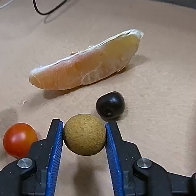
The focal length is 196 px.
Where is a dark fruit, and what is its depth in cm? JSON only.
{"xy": [110, 105], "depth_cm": 15.2}
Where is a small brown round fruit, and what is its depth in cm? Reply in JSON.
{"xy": [84, 139], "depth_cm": 10.3}
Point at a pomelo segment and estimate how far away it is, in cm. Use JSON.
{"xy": [87, 68], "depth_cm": 18.1}
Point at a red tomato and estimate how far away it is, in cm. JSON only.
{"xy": [19, 139], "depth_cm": 15.1}
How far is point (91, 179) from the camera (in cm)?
13.6
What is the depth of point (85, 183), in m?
0.14
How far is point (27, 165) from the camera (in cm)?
7.3
